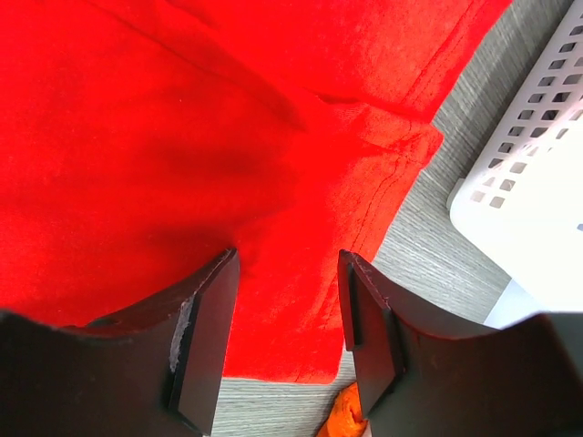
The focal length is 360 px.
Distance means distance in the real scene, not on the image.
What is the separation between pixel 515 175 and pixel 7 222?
0.221 metres

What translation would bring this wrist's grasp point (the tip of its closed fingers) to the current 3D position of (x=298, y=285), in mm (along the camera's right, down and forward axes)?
(5, 15, 23)

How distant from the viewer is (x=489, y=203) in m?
0.193

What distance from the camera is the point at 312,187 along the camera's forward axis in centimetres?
15.3

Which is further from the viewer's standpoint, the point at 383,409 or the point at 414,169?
the point at 414,169

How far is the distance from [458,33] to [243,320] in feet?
0.555

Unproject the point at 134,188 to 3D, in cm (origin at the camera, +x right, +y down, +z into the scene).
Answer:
(-5.4, -1.0, 12.0)

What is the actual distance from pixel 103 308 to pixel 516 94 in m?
0.257

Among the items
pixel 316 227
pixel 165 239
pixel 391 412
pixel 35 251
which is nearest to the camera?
pixel 391 412

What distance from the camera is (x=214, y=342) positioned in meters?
0.115

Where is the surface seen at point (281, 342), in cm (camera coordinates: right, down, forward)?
(-0.6, 6.3, 18.1)

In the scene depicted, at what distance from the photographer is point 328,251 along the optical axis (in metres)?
0.174

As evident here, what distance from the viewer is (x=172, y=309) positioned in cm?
8.5

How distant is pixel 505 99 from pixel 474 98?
0.112 ft

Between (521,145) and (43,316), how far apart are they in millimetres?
233

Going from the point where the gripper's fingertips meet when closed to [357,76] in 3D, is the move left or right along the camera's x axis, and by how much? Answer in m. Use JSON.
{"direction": "right", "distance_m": 0.030}

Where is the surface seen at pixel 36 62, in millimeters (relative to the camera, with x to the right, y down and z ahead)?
(-68, -42, 94)

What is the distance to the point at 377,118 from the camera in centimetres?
15.6

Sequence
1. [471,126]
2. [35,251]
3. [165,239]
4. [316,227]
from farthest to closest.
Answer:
[471,126]
[316,227]
[165,239]
[35,251]

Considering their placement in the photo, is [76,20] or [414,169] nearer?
[76,20]

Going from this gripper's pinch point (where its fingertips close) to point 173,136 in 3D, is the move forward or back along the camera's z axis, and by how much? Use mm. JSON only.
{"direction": "back", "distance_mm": 29}

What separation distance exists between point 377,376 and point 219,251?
0.268 ft

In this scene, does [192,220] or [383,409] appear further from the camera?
[192,220]

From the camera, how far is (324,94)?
0.475 ft

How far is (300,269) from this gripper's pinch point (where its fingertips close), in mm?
22

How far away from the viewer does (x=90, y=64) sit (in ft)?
0.330

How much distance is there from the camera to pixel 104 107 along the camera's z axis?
0.352 ft
